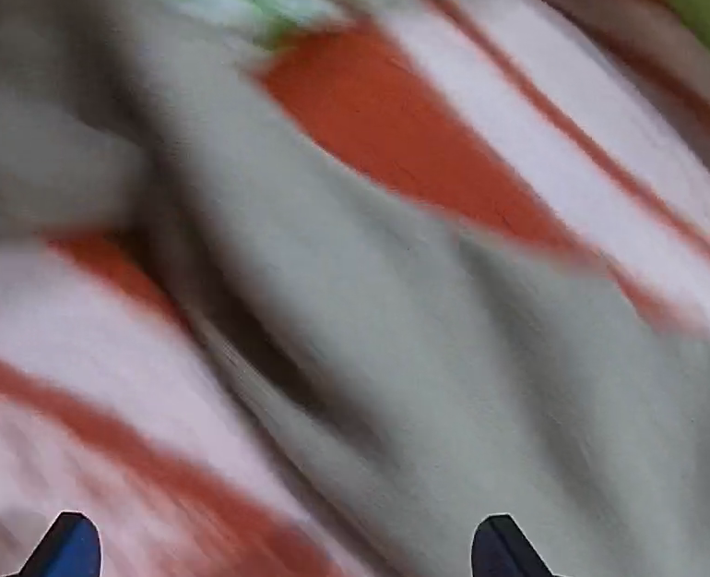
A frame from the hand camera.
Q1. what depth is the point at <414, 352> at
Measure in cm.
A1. 15.0

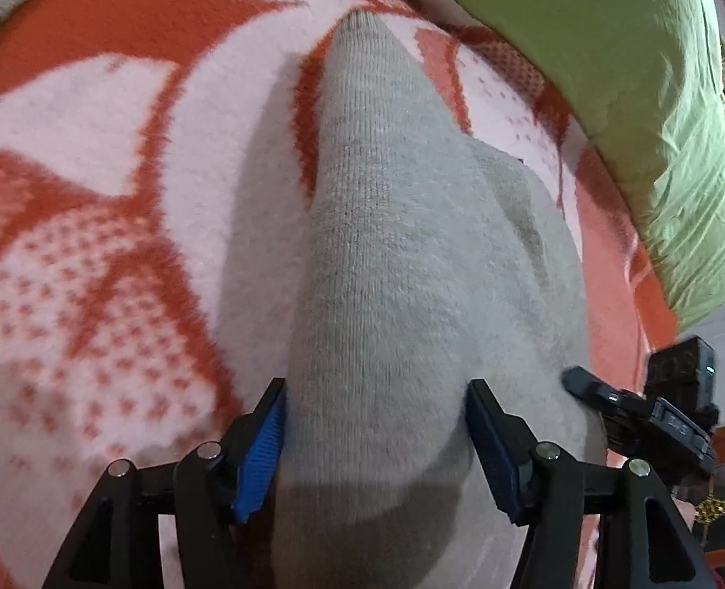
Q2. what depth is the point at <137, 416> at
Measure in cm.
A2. 10.1

